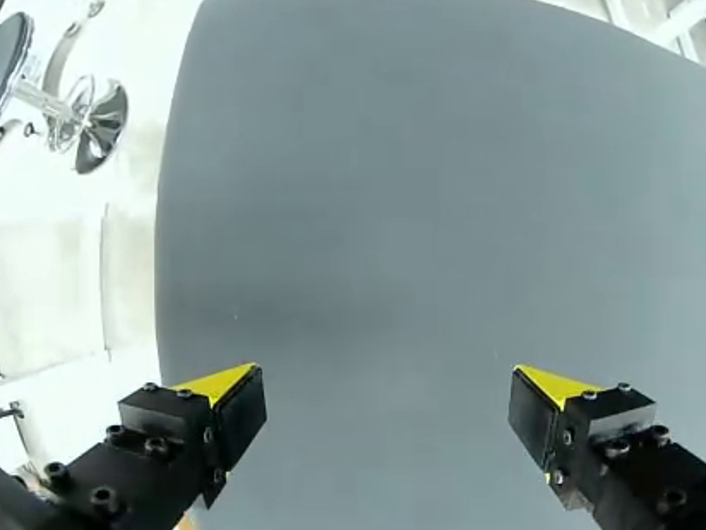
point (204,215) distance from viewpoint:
10.5 in
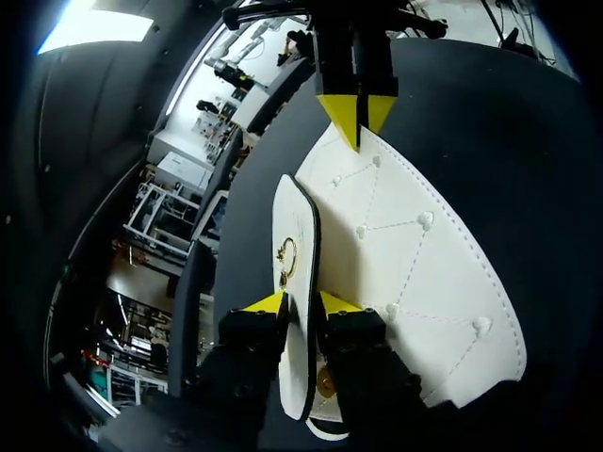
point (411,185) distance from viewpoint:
3.2 in
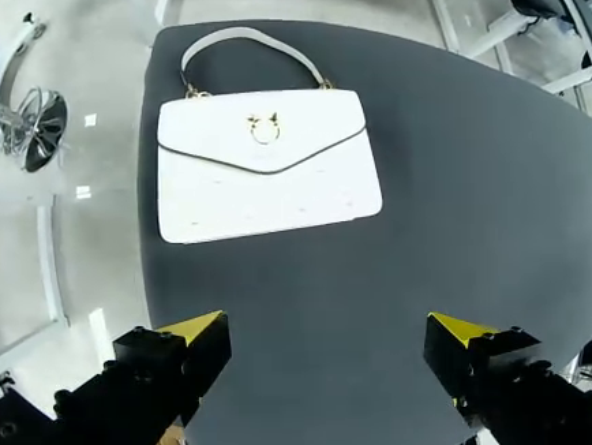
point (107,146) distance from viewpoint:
37.7 in
